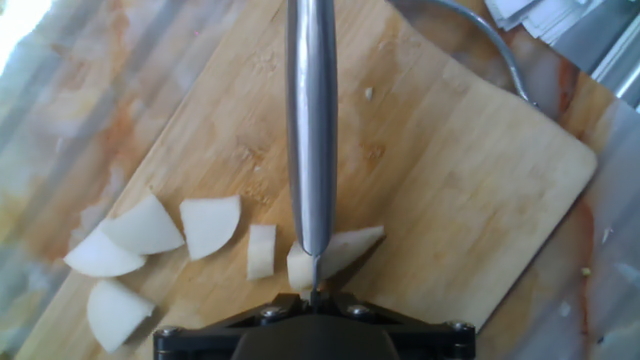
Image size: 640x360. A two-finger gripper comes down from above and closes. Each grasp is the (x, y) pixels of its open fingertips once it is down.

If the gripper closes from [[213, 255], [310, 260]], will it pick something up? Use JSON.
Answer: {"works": true}

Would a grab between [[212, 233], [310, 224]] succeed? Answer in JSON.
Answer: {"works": true}

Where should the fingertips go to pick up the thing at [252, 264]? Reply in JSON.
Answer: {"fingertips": [[231, 250], [293, 251]]}

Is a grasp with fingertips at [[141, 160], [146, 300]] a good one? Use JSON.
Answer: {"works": false, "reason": "blocked"}

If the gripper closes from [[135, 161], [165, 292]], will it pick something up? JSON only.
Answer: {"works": true}

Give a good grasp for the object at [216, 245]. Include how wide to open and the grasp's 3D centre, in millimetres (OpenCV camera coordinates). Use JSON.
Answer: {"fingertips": [[146, 177], [166, 276]], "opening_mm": 61, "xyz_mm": [-99, 31, 271]}

